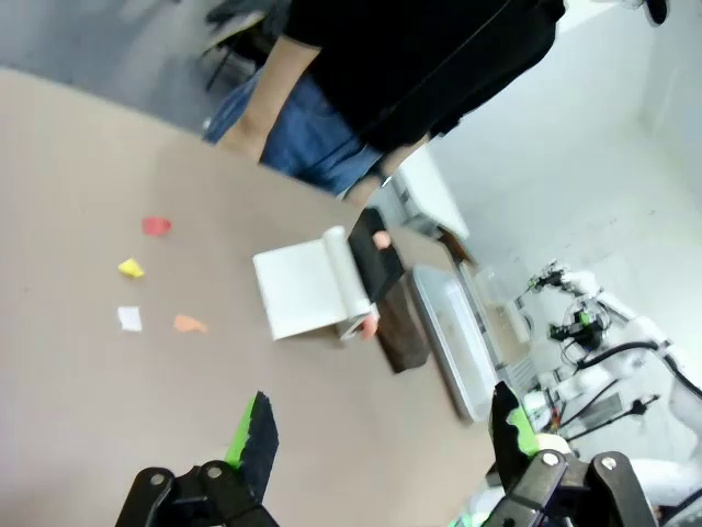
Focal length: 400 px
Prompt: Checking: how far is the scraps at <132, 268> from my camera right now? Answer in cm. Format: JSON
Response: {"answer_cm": 31.1}

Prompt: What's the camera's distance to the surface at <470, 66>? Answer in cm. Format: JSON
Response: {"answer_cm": 61.0}

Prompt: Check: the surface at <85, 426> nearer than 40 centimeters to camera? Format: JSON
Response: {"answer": true}

